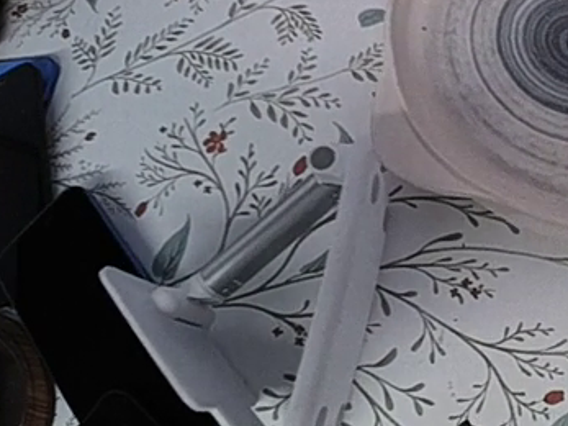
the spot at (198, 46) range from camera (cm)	30.0
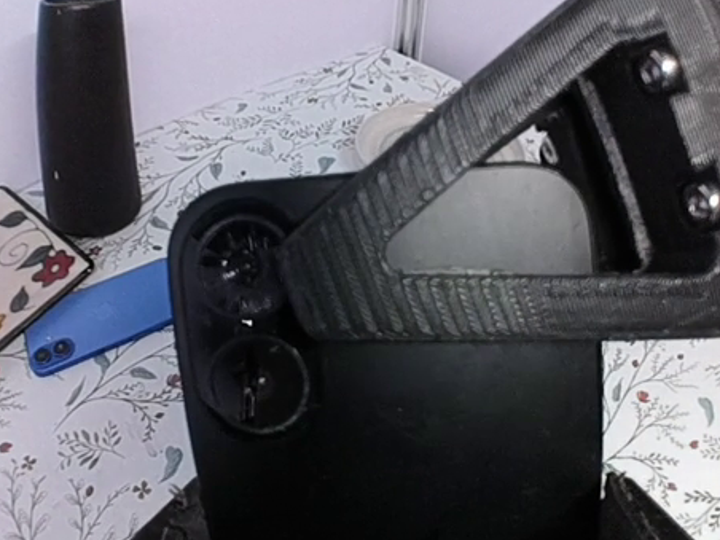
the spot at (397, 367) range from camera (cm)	8.5
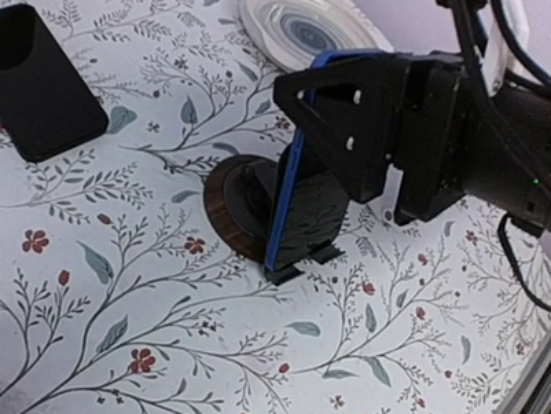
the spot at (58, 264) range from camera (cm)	25.5
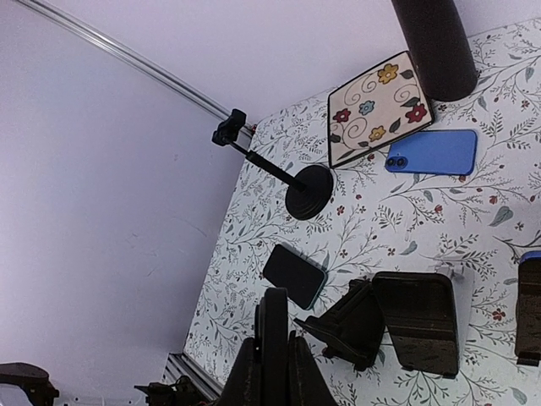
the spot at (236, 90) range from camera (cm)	76.6
